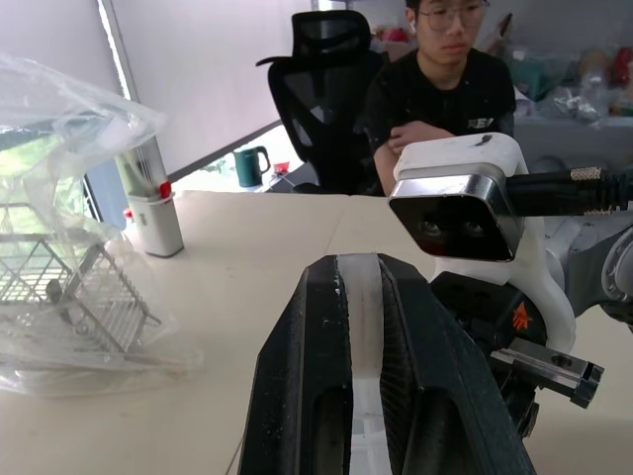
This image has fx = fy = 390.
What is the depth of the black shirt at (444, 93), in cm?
99.9
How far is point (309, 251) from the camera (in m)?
0.596
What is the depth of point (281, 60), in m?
1.187
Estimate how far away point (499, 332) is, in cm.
14.0
